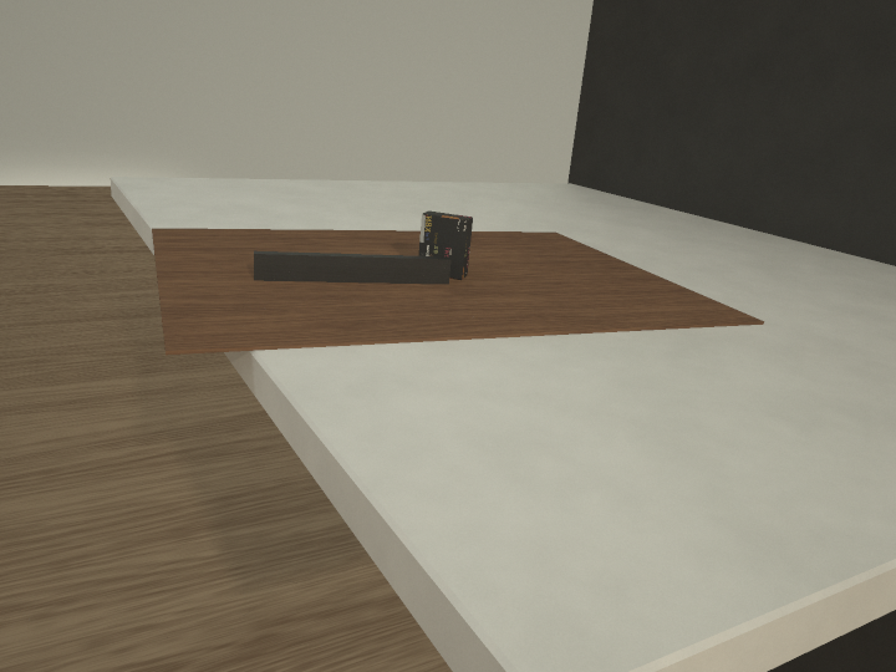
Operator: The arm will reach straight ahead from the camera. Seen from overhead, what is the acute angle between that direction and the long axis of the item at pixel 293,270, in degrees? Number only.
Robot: 74
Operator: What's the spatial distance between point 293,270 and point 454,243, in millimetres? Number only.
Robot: 134
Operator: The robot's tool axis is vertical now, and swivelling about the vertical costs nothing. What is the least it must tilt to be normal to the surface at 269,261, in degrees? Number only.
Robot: 90
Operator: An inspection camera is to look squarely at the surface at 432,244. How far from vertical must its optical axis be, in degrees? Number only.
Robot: 90
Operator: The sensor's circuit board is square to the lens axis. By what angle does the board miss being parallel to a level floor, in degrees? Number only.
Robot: 71
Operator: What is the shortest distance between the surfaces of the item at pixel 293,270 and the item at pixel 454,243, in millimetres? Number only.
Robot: 11
